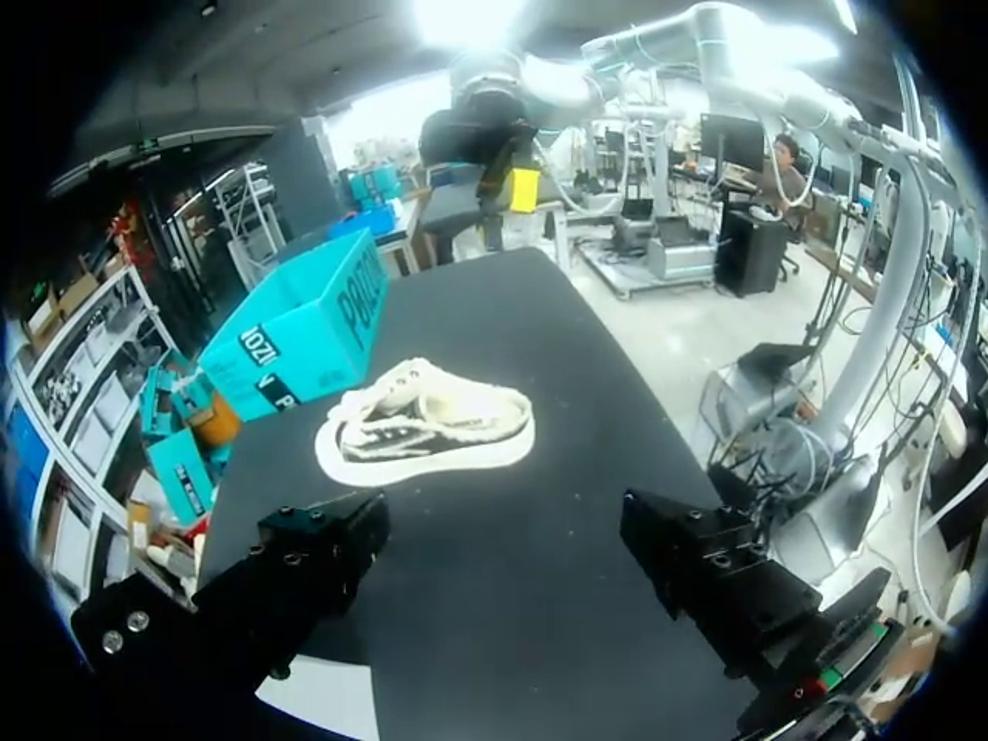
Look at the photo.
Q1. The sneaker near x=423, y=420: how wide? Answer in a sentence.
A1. For the sneaker near x=423, y=420, the width is 12.1 centimeters.

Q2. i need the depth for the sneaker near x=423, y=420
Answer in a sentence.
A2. From the lens, the sneaker near x=423, y=420 is about 30.4 centimeters away.

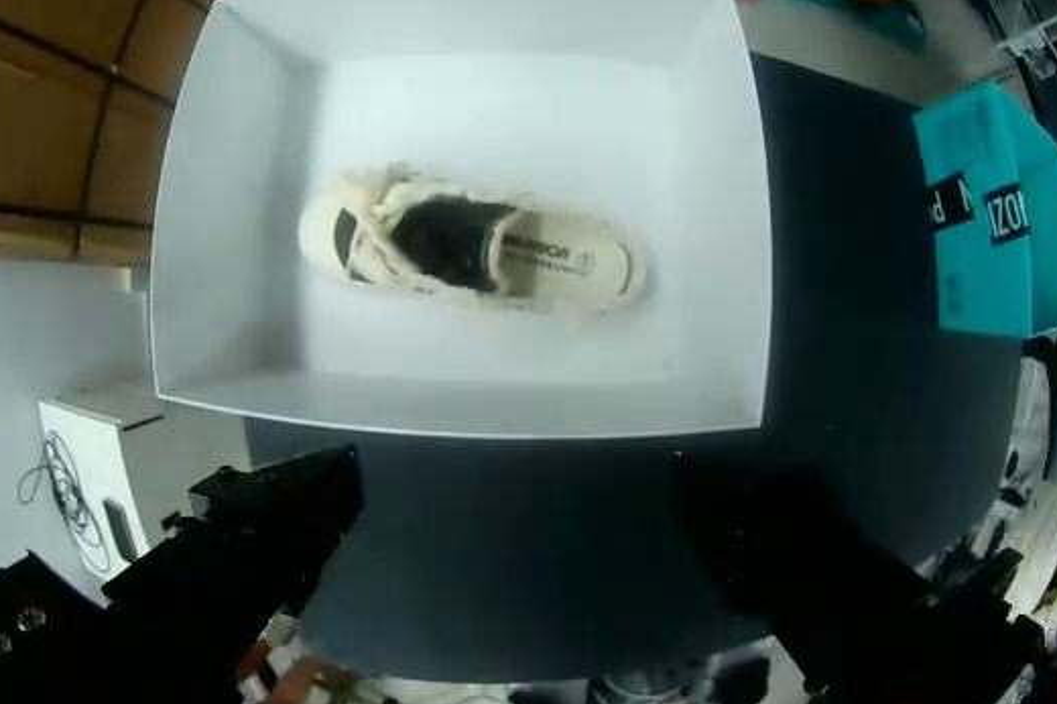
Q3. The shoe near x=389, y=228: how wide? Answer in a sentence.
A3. For the shoe near x=389, y=228, the width is 7.0 centimeters.

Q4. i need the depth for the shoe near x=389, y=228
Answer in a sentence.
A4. From the lens, the shoe near x=389, y=228 is about 27.6 centimeters away.

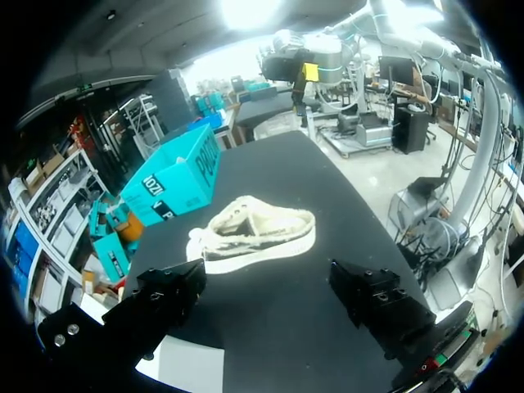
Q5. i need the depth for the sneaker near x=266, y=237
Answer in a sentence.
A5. From the lens, the sneaker near x=266, y=237 is about 26.0 centimeters away.

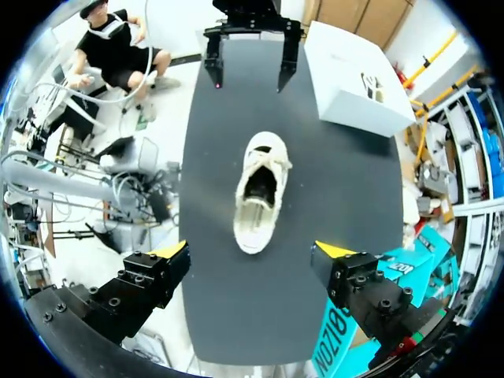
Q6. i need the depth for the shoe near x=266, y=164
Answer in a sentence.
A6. From the lens, the shoe near x=266, y=164 is about 31.6 centimeters away.

